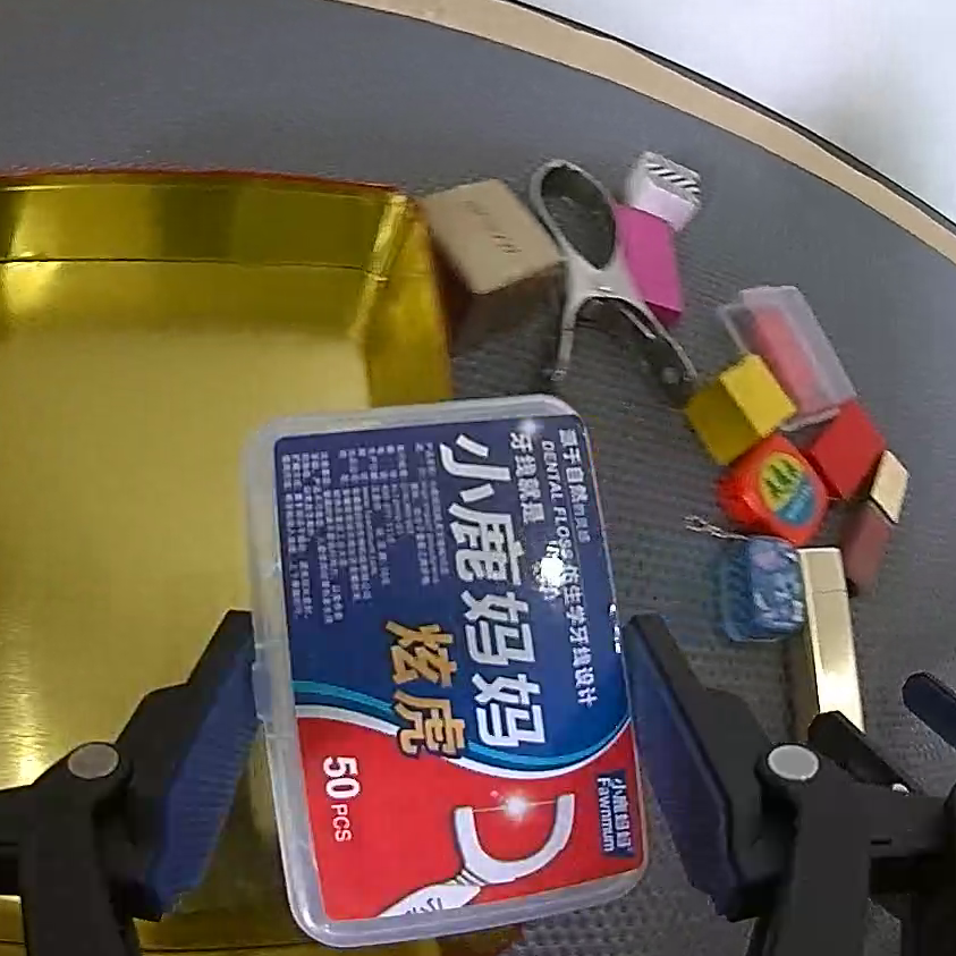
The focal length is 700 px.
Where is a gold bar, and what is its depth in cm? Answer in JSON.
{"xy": [822, 663], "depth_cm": 23.2}
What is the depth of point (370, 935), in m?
0.088
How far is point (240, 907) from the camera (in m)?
0.160
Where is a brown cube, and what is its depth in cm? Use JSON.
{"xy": [495, 248], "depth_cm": 24.0}
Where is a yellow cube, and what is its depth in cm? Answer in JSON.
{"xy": [746, 403], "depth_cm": 26.1}
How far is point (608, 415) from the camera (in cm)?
27.7
